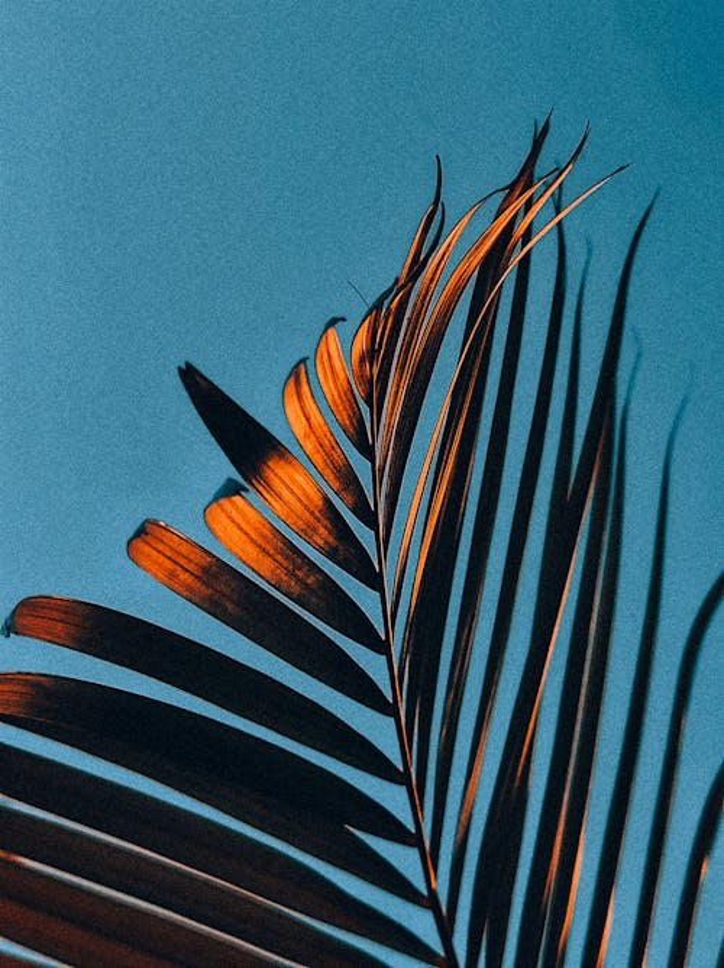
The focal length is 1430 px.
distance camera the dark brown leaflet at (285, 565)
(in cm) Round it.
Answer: 130 cm
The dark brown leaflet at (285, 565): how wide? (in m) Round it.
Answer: 0.04 m
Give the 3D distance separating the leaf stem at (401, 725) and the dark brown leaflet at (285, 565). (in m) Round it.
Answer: 0.18 m
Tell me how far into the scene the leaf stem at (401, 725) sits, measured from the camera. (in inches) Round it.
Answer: 48 in
